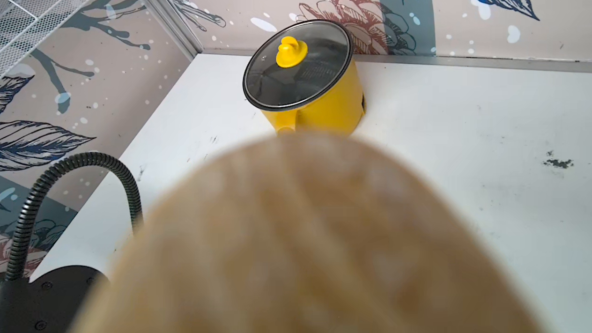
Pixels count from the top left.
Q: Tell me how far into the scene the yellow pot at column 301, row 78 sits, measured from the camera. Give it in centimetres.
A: Around 43.1 cm.
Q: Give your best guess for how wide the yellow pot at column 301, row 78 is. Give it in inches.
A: Around 6.8 in.
